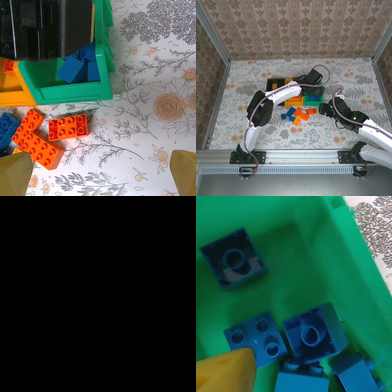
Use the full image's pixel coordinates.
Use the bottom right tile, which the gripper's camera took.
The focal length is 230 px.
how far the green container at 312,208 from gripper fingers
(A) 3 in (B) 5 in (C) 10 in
A

